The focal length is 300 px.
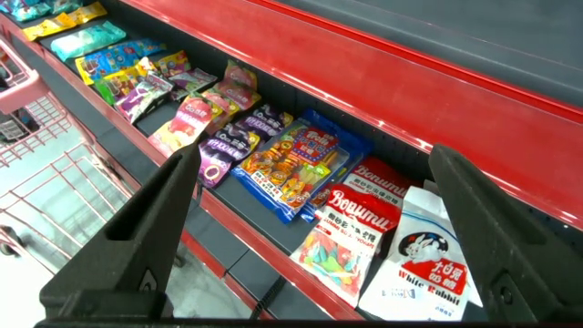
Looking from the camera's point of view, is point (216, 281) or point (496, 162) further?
point (216, 281)

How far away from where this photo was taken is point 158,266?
0.296 ft

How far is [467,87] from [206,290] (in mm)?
1004

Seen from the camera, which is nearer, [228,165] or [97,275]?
[97,275]

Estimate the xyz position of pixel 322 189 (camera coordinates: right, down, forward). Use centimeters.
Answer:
(5.5, 4.6, 57.5)

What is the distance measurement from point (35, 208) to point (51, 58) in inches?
24.38

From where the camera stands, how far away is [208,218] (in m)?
1.02

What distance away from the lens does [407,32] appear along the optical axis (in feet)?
0.50

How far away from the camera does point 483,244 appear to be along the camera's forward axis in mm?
92

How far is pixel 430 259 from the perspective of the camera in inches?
18.18

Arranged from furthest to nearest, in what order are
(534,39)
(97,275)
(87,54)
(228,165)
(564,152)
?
(87,54) → (228,165) → (534,39) → (564,152) → (97,275)

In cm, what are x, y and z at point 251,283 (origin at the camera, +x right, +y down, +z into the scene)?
(-12.0, 34.6, 88.7)

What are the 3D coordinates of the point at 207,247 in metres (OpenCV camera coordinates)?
(-0.274, 0.260, 0.965)

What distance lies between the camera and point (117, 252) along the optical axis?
0.08 metres

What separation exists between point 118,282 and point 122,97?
0.85 metres

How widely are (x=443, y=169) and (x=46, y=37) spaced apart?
132.0 centimetres

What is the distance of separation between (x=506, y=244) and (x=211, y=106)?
0.69 m

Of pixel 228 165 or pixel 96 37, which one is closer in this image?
pixel 228 165

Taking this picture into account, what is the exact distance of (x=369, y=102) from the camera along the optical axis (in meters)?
0.16

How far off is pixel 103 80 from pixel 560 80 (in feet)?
3.12

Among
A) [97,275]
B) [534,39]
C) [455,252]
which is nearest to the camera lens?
[97,275]

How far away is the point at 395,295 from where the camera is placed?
455 millimetres

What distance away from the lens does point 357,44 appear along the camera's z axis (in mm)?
157
